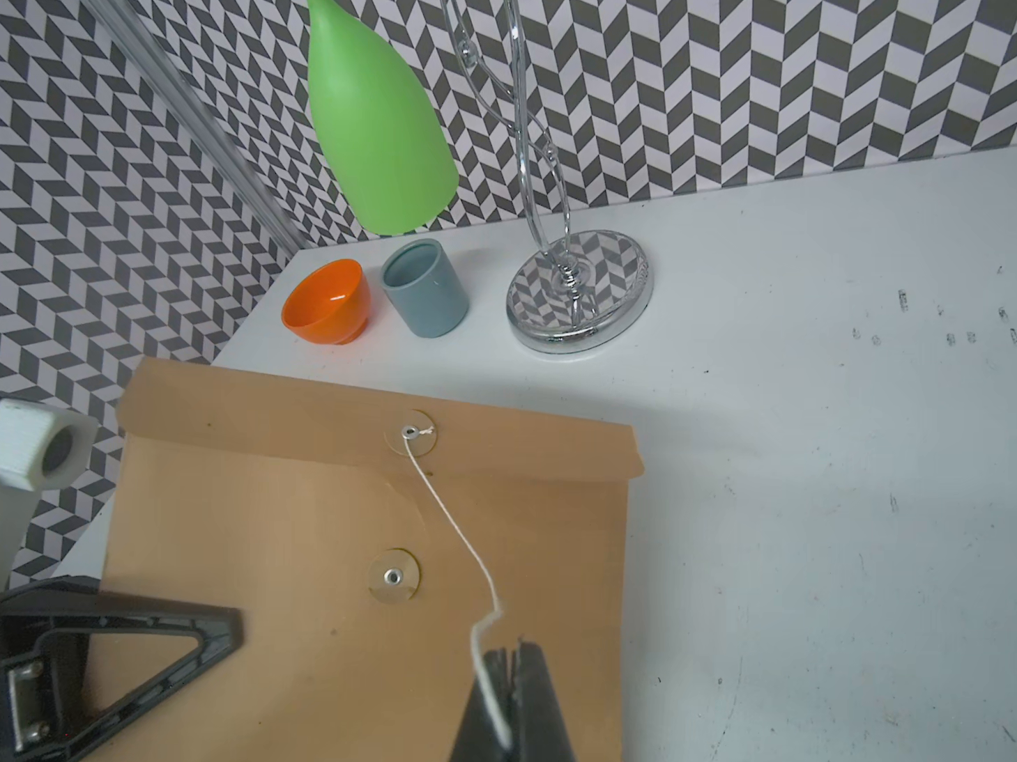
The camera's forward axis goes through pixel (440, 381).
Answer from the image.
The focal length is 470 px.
What is the 3D position of the grey-blue cup relative to the camera, given as x, y, z in cm with axes x right, y down, z forward?
Answer:
[-6.3, -10.2, 46.6]
